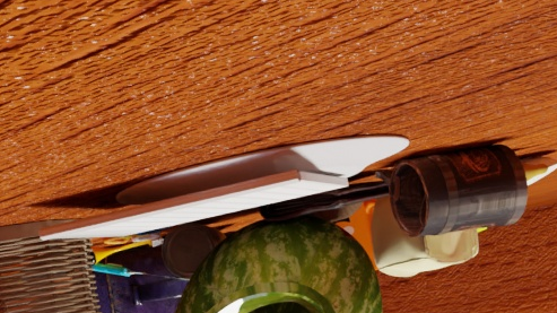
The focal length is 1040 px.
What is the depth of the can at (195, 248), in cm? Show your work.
Edge pixels: (208, 226), (169, 272)
True span ≈ 7.2 cm
Span in pixels = √((208 − 169)² + (272 − 226)²) = 60 px
Depth = focal length × true span / span in pixels = 1040 × 7.2 / 60 = 124.8 cm
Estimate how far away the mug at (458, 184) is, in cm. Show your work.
Edge pixels: (389, 200), (526, 180)
True span ≈ 13.5 cm
Span in pixels = √((526 − 389)² + (200 − 180)²) = 138 px
Depth = focal length × true span / span in pixels = 1040 × 13.5 / 138 = 101.7 cm
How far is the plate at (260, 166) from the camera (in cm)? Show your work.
Edge pixels: (129, 186), (403, 149)
True span ≈ 22.6 cm
Span in pixels = √((403 − 129)² + (186 − 149)²) = 276 px
Depth = focal length × true span / span in pixels = 1040 × 22.6 / 276 = 85.2 cm
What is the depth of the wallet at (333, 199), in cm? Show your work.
Edge pixels: (264, 220), (390, 188)
True span ≈ 13.3 cm
Span in pixels = √((390 − 264)² + (220 − 188)²) = 130 px
Depth = focal length × true span / span in pixels = 1040 × 13.3 / 130 = 106.4 cm
